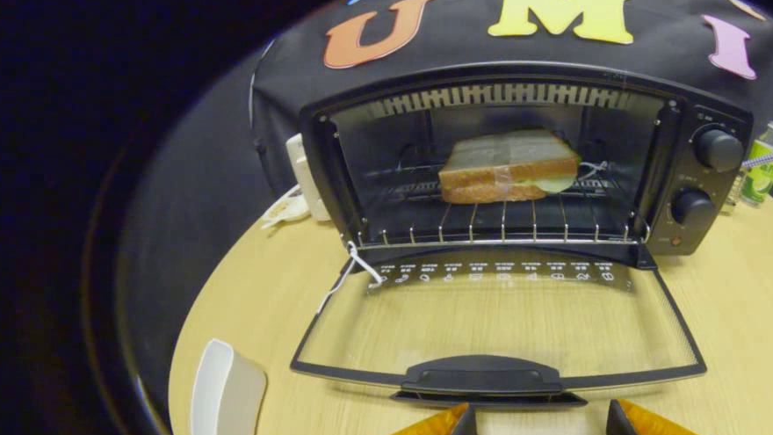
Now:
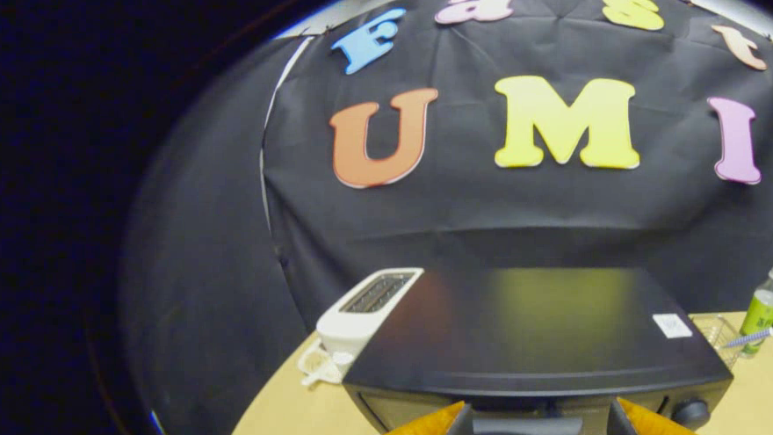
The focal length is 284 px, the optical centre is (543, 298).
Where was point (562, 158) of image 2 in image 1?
[556, 30]
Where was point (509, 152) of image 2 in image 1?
[503, 26]
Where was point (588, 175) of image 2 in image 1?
[582, 46]
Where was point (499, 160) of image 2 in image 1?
[492, 31]
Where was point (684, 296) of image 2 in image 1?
hidden
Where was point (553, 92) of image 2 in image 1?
out of view
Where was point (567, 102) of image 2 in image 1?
out of view
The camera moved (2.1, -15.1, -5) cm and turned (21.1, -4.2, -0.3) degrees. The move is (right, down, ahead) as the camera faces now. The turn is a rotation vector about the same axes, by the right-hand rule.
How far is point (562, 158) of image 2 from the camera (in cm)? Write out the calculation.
Same point in image 1: (556, 30)
Lens distortion: too large to triangulate
Depth by eye ~ 59.8 cm
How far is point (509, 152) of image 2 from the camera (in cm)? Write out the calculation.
Same point in image 1: (503, 26)
Lens distortion: too large to triangulate
Depth by eye ~ 58.7 cm
